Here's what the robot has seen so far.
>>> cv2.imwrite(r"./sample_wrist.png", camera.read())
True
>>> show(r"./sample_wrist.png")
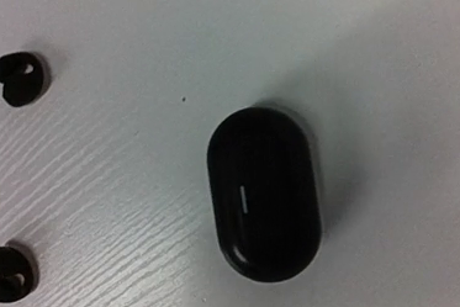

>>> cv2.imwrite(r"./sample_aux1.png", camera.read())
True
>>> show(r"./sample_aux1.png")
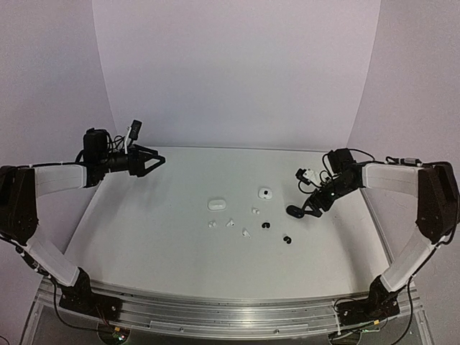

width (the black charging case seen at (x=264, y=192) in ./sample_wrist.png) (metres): 0.038
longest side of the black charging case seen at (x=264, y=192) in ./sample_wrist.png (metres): 0.066
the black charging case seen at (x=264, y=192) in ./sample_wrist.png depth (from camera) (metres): 0.150
